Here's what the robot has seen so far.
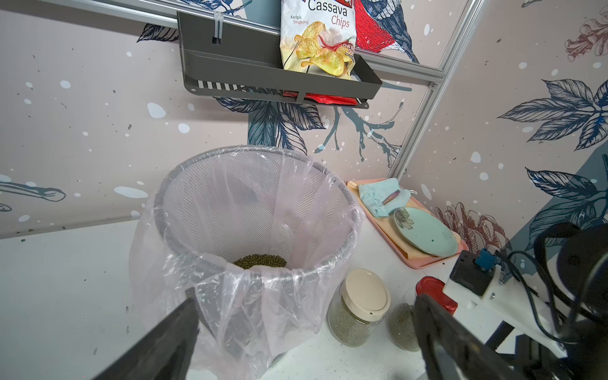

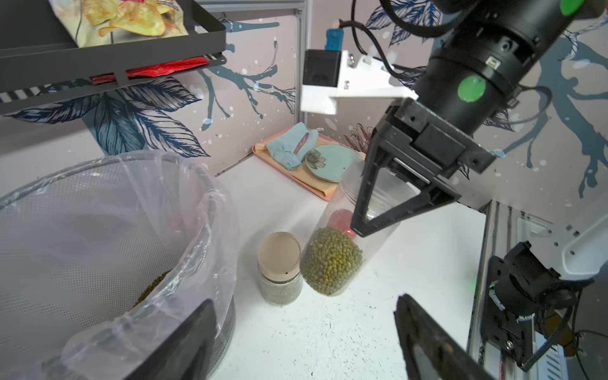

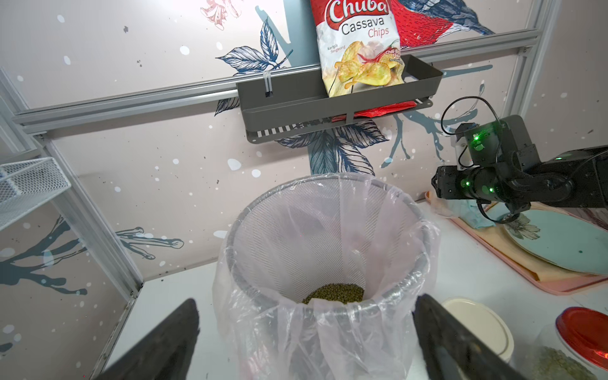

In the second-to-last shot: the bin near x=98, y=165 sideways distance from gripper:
10.4 inches left
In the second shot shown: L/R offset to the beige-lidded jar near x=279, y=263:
1.5 inches left
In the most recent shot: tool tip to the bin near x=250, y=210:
8.9 inches
